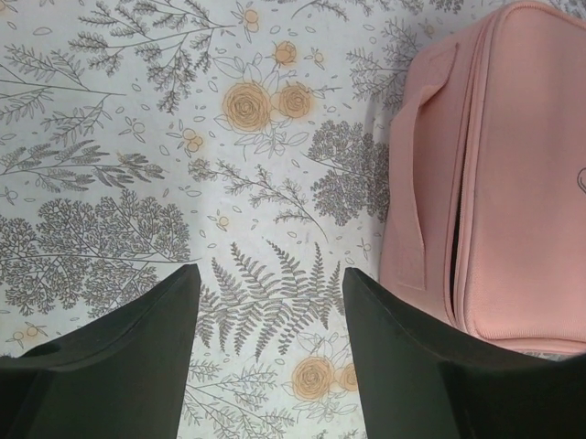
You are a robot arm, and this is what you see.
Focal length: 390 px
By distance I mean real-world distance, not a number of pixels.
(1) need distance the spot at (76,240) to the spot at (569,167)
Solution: 359 millimeters
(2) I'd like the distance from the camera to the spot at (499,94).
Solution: 272 millimeters
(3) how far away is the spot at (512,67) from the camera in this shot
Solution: 274 millimeters
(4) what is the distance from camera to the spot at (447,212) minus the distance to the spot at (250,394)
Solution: -46 millimeters
